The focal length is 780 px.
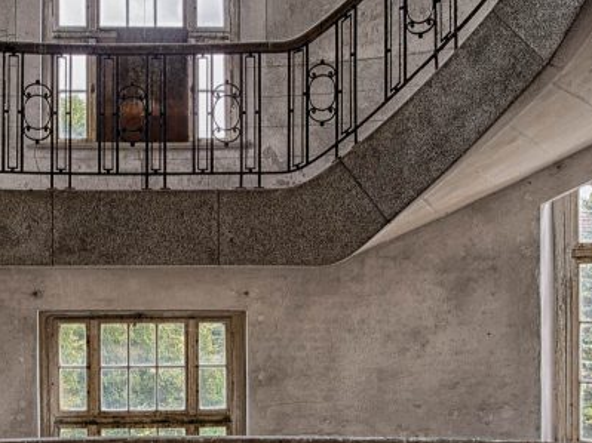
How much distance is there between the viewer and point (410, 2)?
5.78 metres

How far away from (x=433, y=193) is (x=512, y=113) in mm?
736

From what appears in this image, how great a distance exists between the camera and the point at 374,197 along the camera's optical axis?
3.88 meters

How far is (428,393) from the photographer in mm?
5602

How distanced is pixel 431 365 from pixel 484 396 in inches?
16.7

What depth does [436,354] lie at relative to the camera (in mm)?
5651

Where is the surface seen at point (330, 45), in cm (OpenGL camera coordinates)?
(21, 121, -567)

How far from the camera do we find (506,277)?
5.72 metres

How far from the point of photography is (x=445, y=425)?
5.59 meters

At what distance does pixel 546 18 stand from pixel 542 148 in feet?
4.23

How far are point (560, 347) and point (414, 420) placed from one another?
1.15m

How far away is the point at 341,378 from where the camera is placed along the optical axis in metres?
5.55

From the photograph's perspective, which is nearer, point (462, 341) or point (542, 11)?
point (542, 11)

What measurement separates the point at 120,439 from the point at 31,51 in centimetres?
254

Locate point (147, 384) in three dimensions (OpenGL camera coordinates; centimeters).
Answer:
(-109, -120, -554)

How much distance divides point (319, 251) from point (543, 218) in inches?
93.8

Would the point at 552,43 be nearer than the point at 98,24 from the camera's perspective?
Yes

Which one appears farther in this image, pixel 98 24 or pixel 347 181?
pixel 98 24

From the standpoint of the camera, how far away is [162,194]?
397 centimetres

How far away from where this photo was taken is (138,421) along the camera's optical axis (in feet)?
18.0

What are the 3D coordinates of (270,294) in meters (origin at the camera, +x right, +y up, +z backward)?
(-0.19, -0.53, -5.56)
